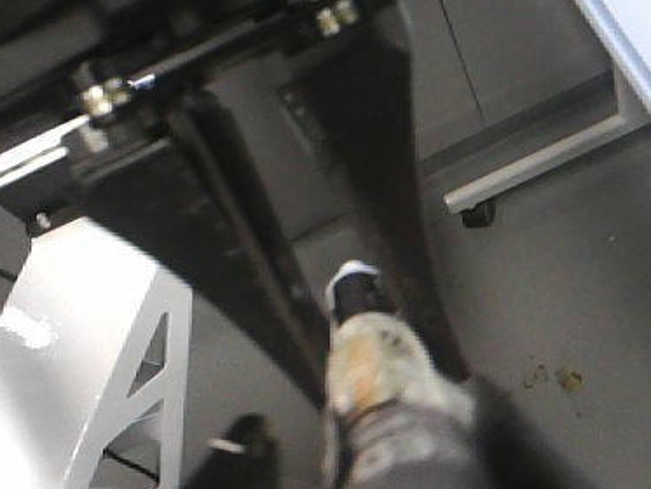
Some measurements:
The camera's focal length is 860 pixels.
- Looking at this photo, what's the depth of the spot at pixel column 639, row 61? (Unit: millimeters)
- It's about 524 millimeters away.
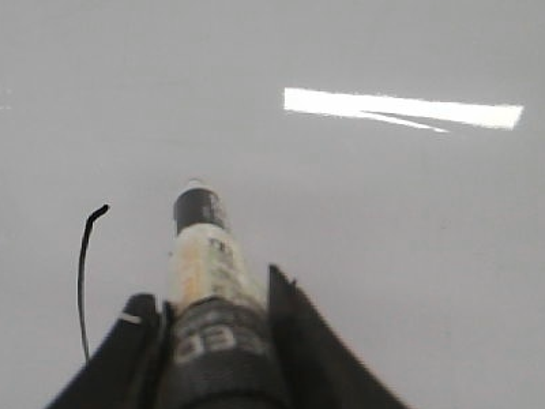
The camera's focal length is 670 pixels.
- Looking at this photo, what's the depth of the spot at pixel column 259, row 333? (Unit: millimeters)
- It's about 98 millimeters away.
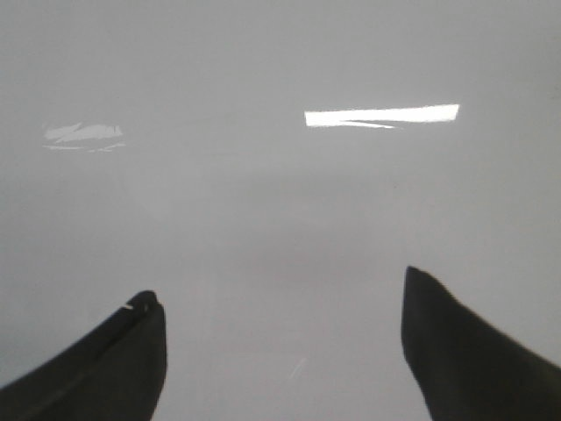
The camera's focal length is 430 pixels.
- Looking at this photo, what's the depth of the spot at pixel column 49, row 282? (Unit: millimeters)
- It's about 445 millimeters away.
